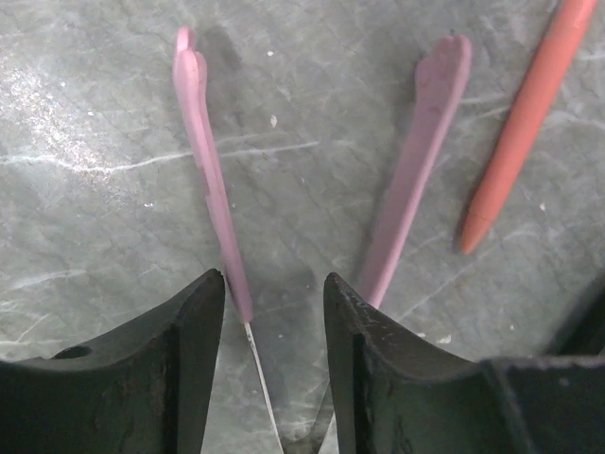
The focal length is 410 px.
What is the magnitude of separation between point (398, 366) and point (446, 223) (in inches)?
4.46

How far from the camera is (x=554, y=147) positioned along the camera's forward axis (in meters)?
0.166

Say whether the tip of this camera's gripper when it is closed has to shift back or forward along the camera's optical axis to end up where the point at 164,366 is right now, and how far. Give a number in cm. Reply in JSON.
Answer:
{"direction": "back", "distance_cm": 6.8}

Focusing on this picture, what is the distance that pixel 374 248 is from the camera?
0.166 meters

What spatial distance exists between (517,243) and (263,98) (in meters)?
0.124

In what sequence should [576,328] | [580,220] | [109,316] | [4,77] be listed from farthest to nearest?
[576,328]
[580,220]
[109,316]
[4,77]

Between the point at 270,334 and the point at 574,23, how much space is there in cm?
16.0

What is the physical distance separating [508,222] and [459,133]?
46 millimetres

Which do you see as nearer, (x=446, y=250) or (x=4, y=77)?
(x=4, y=77)

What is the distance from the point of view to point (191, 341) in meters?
0.102

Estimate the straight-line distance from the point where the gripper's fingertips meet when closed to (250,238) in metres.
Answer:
0.018

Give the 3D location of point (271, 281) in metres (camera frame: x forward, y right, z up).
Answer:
(0.164, -0.012, -0.022)

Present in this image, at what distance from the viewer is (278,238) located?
0.158 metres

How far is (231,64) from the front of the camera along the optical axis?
135mm

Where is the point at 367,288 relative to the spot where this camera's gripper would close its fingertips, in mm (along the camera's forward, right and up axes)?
(22, 38, -7)

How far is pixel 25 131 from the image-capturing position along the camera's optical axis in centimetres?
13.0

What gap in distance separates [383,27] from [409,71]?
0.018m

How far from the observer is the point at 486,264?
17.9 cm

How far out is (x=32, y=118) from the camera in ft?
0.424

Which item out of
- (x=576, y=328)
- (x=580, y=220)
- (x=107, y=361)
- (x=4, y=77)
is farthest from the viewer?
(x=576, y=328)

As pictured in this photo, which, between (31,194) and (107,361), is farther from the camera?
(31,194)

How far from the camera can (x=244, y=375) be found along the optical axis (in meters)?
0.177

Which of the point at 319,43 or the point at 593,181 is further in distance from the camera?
the point at 593,181

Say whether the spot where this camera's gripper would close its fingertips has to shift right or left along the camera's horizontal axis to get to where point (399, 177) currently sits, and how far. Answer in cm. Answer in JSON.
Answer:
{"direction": "right", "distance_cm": 4.8}

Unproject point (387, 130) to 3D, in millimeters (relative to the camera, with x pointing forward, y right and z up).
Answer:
(151, 31, 36)

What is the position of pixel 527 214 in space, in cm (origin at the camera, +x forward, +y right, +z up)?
(17.4, 9.5, 0.5)

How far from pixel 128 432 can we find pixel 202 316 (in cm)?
5.2
